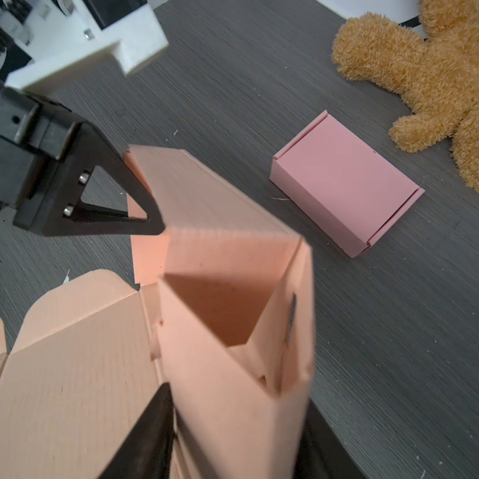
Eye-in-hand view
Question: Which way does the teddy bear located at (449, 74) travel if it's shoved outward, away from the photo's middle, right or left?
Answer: right

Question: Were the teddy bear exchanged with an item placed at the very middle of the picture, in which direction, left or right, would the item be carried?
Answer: right

